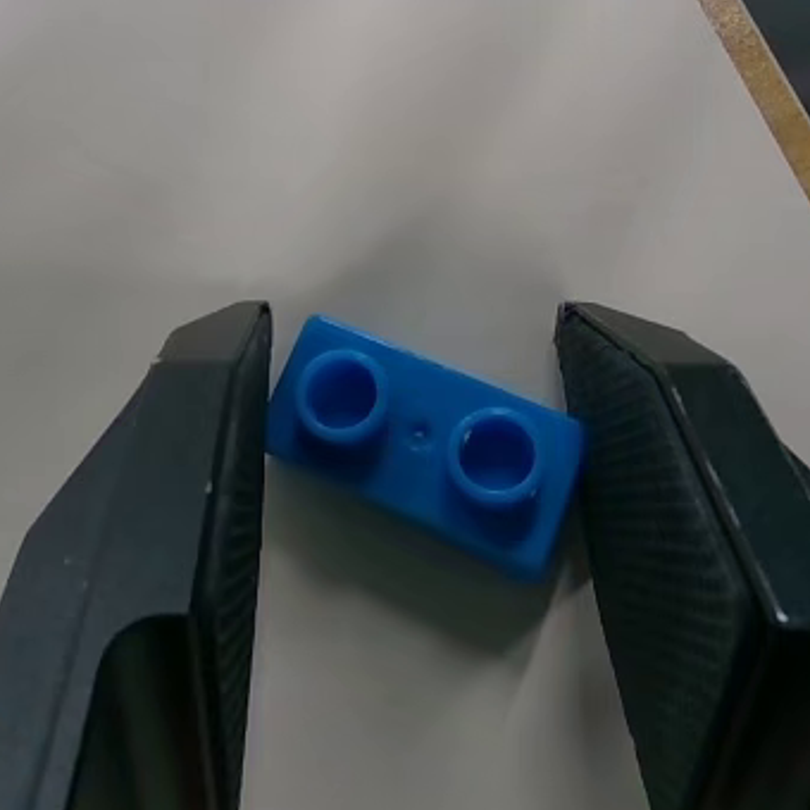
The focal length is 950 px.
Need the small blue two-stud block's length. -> Taking its longest dimension, the small blue two-stud block measures about 3.1 centimetres.
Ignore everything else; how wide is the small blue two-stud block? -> To fit around the small blue two-stud block, the fingers should spread 1.5 centimetres.
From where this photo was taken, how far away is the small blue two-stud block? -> The distance from the camera to the small blue two-stud block is 9.2 centimetres.
